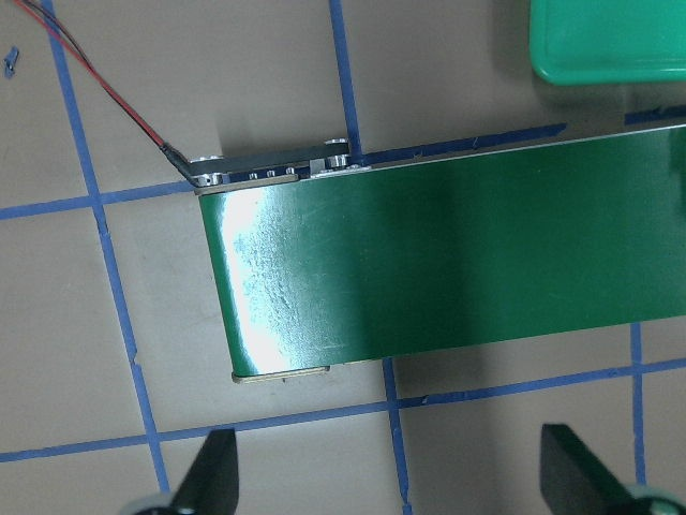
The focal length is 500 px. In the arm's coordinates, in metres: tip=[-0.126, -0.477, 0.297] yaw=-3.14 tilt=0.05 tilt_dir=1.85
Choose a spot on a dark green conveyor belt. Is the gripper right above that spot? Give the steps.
Dark green conveyor belt: pixel (553, 238)
Going straight down, the gripper lands at: (360, 286)
Gap right in the image ~ 0.151 m
Gap up in the image ~ 0.035 m
Image right, in the arm's axes = (cos(yaw), sin(yaw)) = (cos(-3.14), sin(-3.14)) = (-1.000, -0.002)
Image up, in the arm's axes = (-sin(yaw), cos(yaw)) = (0.002, -1.000)
Move = gap right * image right + gap up * image up = 0.151 * (-1.000, -0.002) + 0.035 * (0.002, -1.000) = (-0.151, -0.035) m
Goal = tip + move = (-0.126, -0.477) + (-0.151, -0.035) = (-0.277, -0.512) m
Length of the move = sqrt((-0.151)**2 + (-0.035)**2) = 0.155 m
Lined up (within 0.02 m)? 0.155 >= 0.02, so no
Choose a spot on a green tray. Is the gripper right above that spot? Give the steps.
Green tray: pixel (586, 42)
Going straight down, the gripper lands at: (360, 286)
Gap right in the image ~ 0.199 m
Gap up in the image ~ 0.195 m
Image right, in the arm's axes = (cos(yaw), sin(yaw)) = (cos(-3.14), sin(-3.14)) = (-1.000, -0.002)
Image up, in the arm's axes = (-sin(yaw), cos(yaw)) = (0.002, -1.000)
Move = gap right * image right + gap up * image up = 0.199 * (-1.000, -0.002) + 0.195 * (0.002, -1.000) = (-0.199, -0.195) m
Goal = tip + move = (-0.126, -0.477) + (-0.199, -0.195) = (-0.325, -0.672) m
Length of the move = sqrt((-0.199)**2 + (-0.195)**2) = 0.279 m
Lined up (within 0.02 m)? 0.279 >= 0.02, so no
